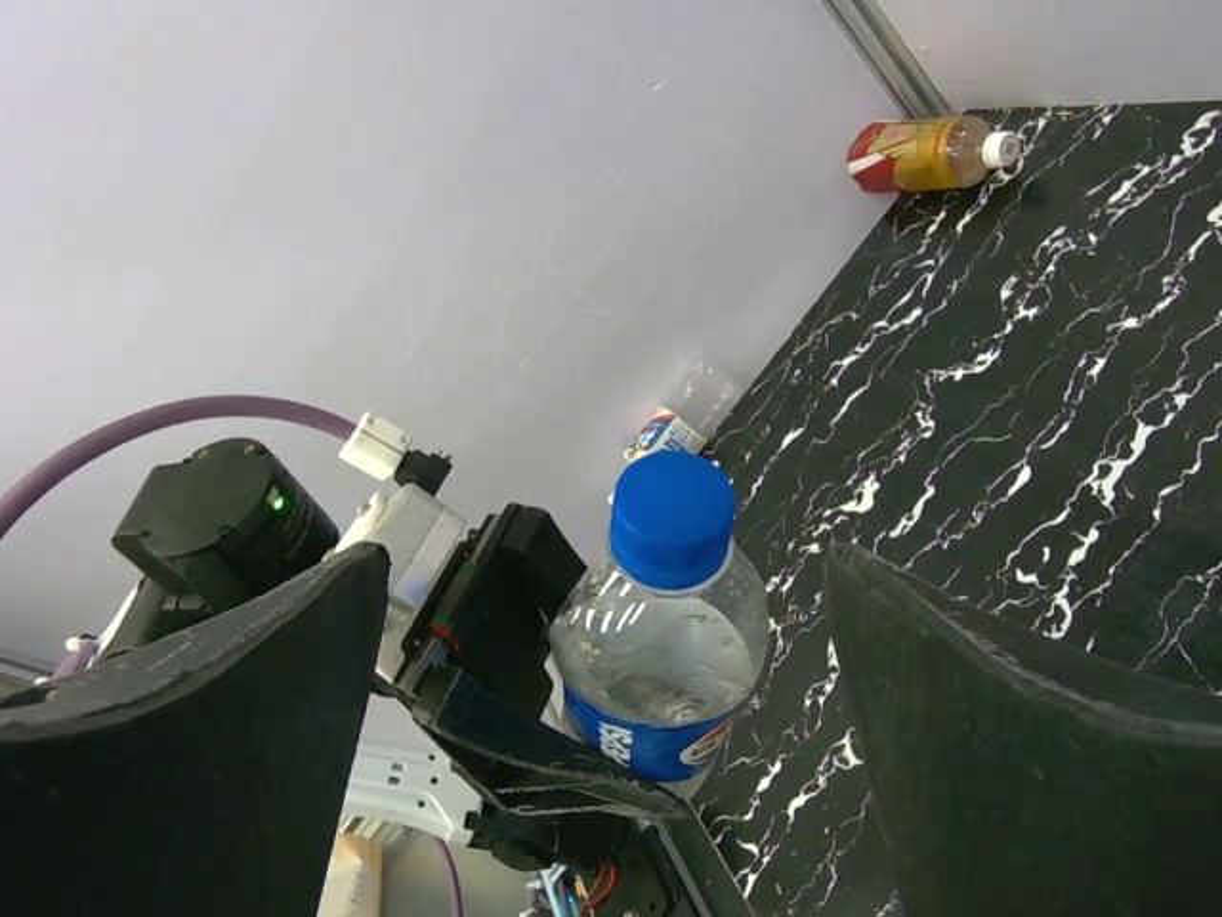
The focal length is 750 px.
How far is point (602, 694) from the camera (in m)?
0.231
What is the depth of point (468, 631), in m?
0.276
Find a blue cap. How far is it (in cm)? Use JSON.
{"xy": [673, 511], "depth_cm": 17.5}
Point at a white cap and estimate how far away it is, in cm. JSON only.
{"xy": [1003, 144], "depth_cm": 67.8}
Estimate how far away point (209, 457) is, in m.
0.292
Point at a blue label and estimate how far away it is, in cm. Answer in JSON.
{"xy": [659, 753], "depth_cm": 26.3}
